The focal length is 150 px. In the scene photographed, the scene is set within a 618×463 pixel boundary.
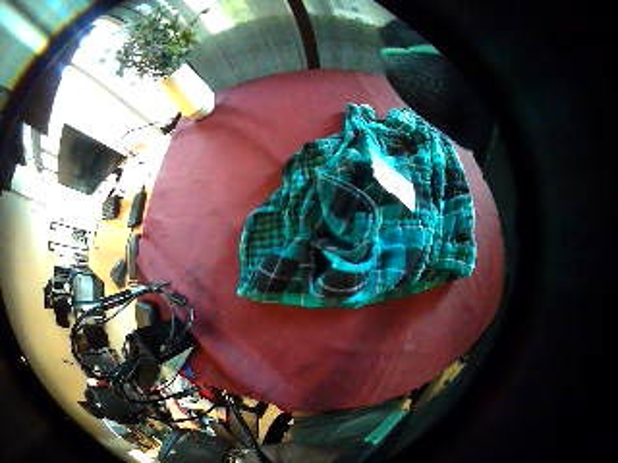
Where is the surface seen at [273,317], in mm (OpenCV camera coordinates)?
(11, 104, 177)

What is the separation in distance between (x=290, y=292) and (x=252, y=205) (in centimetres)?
12.8

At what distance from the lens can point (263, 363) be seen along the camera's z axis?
0.17 metres

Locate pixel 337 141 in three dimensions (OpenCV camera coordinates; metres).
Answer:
(0.092, -0.121, 0.160)

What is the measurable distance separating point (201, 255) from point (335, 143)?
9.87 inches

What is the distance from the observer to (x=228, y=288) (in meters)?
0.20

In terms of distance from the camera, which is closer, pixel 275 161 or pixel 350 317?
pixel 350 317

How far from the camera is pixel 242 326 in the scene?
18.8 centimetres

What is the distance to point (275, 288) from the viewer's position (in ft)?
0.49

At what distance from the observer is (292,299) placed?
15.4 centimetres

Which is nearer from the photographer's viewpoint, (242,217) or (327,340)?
(327,340)

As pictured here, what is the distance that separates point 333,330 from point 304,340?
3.8cm

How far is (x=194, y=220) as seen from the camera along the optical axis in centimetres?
24.7

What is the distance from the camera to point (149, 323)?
21.9 cm

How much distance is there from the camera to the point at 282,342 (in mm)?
167

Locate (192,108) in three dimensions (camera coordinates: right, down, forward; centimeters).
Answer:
(-17.7, -31.2, 26.9)

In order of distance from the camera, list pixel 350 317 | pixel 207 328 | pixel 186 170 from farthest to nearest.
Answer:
pixel 186 170 → pixel 207 328 → pixel 350 317

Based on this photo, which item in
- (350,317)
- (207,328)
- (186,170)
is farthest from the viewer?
(186,170)

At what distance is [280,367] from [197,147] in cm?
43.1

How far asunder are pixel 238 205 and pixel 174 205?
15.5 centimetres

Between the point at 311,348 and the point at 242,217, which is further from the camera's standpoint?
the point at 242,217

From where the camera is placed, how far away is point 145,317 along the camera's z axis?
0.737ft

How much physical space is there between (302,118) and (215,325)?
0.37 m
